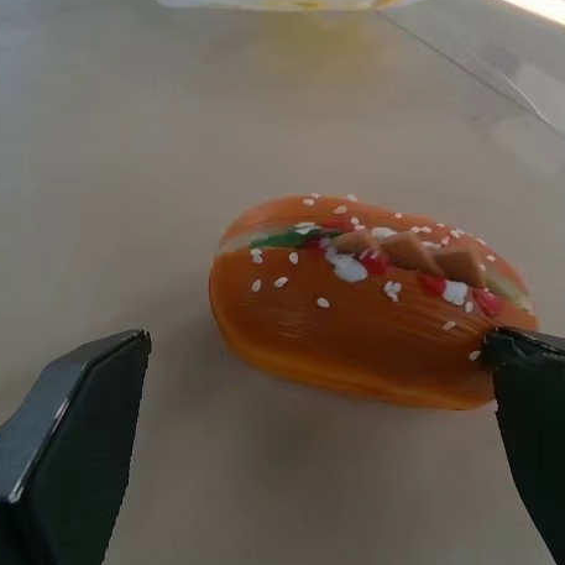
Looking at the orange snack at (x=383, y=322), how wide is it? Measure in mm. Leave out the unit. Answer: 42
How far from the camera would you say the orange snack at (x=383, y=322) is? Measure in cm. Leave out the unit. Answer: 10.2
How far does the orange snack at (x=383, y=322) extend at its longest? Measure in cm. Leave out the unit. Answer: 6.1
